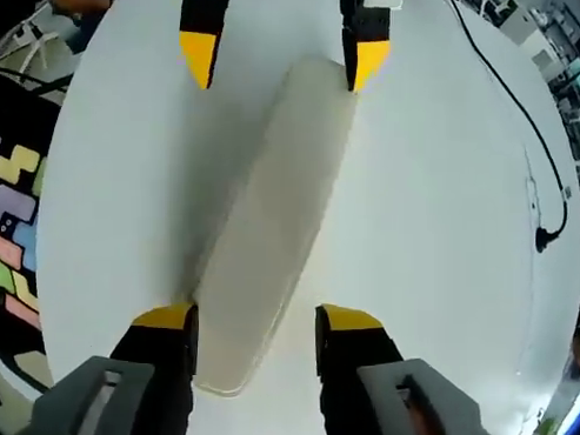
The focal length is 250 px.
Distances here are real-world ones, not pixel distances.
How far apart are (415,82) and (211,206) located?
237mm

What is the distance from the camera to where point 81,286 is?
131 millimetres

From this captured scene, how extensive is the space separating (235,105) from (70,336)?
0.23 metres

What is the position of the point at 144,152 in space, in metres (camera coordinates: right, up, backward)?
(-0.106, 0.047, -0.154)

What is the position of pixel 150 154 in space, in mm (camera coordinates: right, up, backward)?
(-101, 45, -154)

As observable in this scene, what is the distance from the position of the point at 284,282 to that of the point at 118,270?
11.5cm

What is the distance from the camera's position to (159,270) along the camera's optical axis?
14.6cm

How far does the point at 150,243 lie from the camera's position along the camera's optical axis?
147 mm

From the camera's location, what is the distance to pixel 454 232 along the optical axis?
7.55 inches

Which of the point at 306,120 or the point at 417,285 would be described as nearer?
the point at 306,120

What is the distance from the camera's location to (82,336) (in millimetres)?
124

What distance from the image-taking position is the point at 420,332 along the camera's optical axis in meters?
0.17

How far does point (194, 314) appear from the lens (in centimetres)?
10.5

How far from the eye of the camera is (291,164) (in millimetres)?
138

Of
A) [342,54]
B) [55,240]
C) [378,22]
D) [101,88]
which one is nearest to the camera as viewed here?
[378,22]

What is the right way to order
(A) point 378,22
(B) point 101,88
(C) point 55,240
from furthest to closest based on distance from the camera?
(B) point 101,88 > (C) point 55,240 > (A) point 378,22

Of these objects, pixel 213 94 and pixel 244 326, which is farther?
pixel 213 94

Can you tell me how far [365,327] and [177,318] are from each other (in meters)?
0.07

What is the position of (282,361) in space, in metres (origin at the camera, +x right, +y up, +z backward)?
(-0.002, -0.100, -0.152)

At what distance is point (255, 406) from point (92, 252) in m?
0.17

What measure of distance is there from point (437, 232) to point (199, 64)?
21.8 centimetres

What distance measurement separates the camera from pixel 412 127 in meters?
0.20

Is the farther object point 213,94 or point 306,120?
point 213,94
